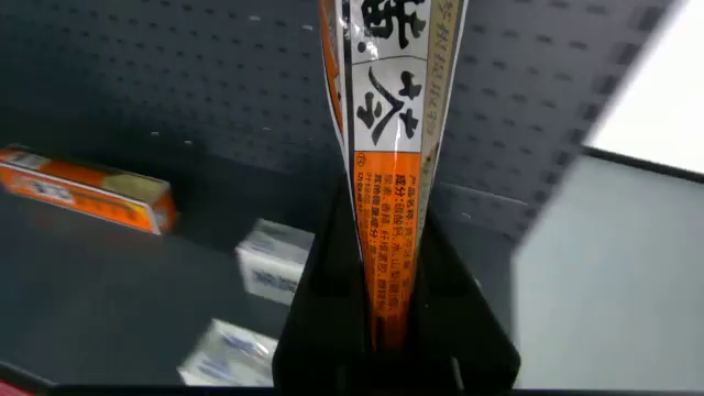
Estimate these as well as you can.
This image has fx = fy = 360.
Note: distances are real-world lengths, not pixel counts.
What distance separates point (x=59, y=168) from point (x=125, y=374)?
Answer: approx 23.7 cm
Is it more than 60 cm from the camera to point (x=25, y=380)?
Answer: no
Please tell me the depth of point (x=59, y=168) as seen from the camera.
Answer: About 39.0 cm.
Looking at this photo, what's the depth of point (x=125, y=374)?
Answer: Point (x=125, y=374) sits about 30.6 cm away.
